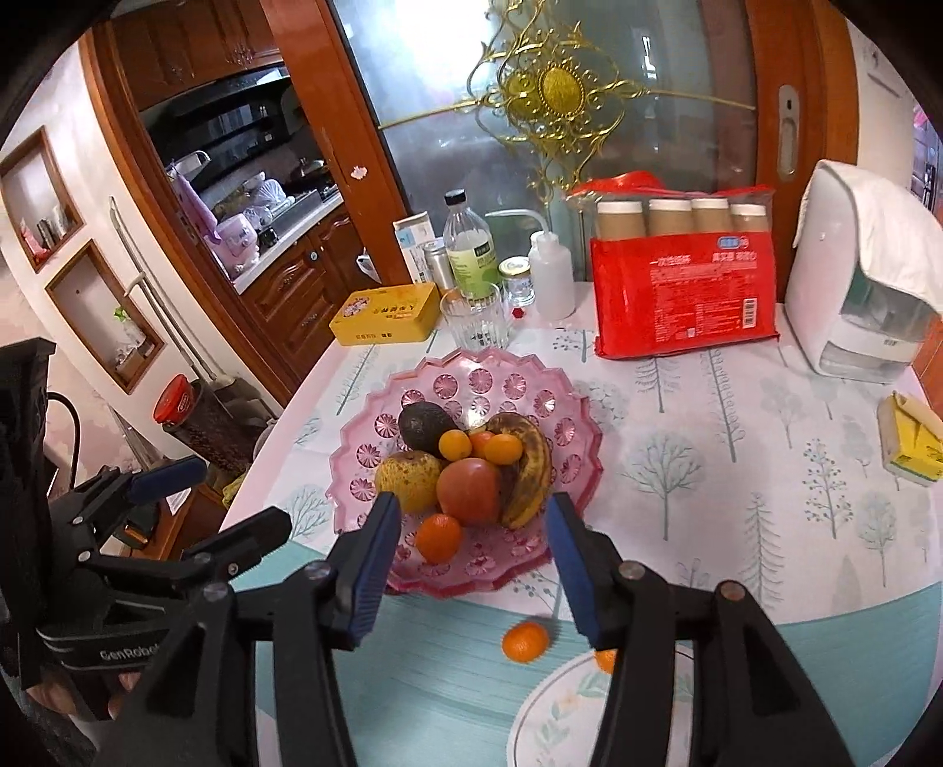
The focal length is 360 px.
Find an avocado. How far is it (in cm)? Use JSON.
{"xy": [424, 422], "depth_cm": 37.9}
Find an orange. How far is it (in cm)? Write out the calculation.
Pixel: (440, 534)
Endpoints: (424, 519), (454, 556)
Apparent span = √((454 - 424)² + (556 - 519)²) = 48 px
Physical span ≈ 4.1 cm
Distance = focal length × physical span / apparent span = 360 × 4.1 / 48 = 30.7 cm
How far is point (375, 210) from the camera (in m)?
0.588
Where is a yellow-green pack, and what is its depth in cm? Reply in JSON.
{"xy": [401, 312], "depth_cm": 55.4}
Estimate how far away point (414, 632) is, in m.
0.301
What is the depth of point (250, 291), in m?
1.117
